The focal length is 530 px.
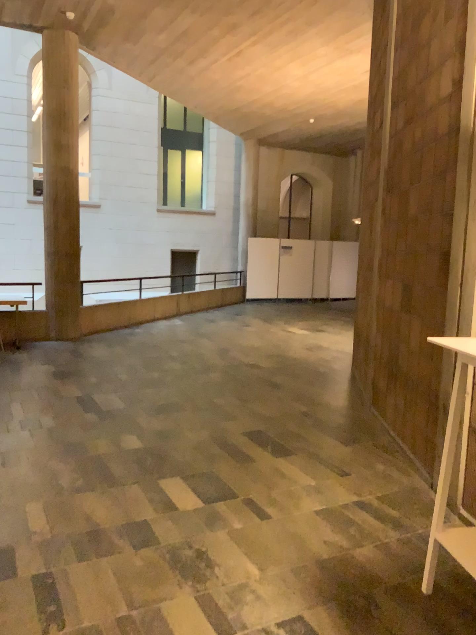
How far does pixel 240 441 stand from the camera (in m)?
4.27

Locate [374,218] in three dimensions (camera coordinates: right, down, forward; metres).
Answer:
(1.28, -0.93, 4.97)

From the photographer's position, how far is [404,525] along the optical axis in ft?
10.0

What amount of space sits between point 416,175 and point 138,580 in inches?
130

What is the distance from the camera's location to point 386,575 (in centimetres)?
256

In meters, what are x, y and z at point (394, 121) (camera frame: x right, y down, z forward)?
(1.35, -1.69, 4.57)

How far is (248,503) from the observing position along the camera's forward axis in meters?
3.26

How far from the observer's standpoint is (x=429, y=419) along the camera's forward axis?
353 centimetres

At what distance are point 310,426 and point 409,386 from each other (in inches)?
40.6

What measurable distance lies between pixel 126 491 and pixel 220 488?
599 millimetres

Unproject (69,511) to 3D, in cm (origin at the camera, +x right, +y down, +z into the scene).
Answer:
(-98, 112, 309)

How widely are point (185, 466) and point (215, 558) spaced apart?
115 cm

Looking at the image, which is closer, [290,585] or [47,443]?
[290,585]

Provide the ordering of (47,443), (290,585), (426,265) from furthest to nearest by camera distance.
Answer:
(47,443), (426,265), (290,585)

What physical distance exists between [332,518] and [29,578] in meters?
1.65

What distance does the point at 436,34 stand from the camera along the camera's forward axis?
12.1 feet

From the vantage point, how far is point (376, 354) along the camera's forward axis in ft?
16.3

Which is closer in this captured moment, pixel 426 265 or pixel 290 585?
pixel 290 585

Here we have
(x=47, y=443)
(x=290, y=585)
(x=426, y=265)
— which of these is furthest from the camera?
(x=47, y=443)

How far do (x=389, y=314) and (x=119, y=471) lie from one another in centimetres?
260

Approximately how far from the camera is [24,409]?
4906mm

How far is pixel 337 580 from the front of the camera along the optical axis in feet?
8.25
